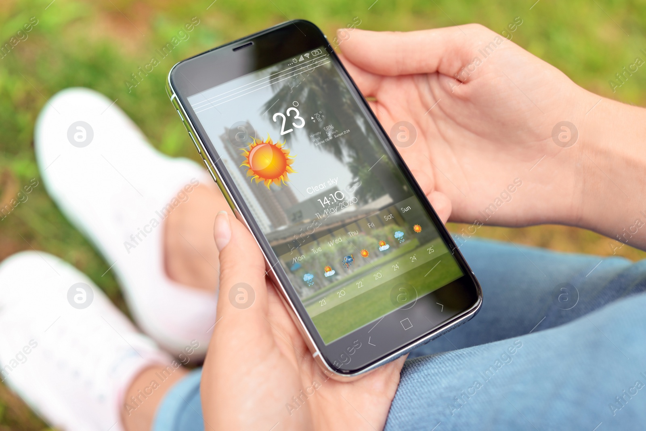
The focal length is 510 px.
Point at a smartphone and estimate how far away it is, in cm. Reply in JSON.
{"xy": [324, 198], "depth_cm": 21.5}
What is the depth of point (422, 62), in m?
0.24
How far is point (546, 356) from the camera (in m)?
0.17
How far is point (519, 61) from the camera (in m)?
0.23
